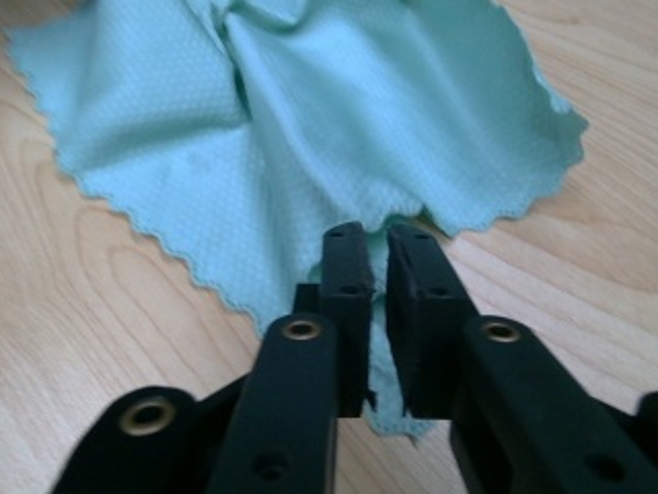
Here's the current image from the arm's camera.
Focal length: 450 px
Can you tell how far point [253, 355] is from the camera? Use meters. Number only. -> 0.128
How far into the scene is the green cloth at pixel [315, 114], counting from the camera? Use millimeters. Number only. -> 160
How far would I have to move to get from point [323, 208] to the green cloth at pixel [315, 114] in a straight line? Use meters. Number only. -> 0.048
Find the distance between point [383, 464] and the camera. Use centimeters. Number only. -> 11.3
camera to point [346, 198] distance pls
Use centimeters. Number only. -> 13.2
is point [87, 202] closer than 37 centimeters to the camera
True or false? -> true
